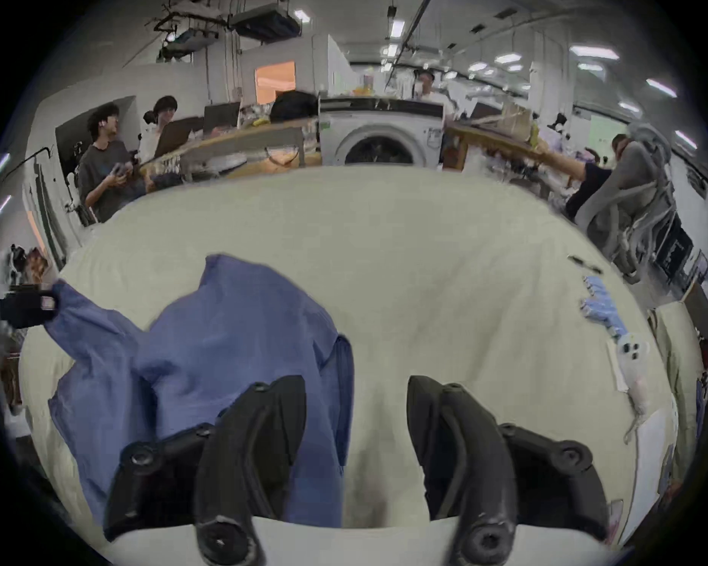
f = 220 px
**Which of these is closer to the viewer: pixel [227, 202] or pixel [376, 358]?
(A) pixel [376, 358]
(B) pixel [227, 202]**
(A)

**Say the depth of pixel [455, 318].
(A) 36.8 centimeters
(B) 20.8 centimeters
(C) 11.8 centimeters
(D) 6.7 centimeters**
(B)

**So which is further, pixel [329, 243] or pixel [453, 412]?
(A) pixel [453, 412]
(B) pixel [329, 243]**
(B)

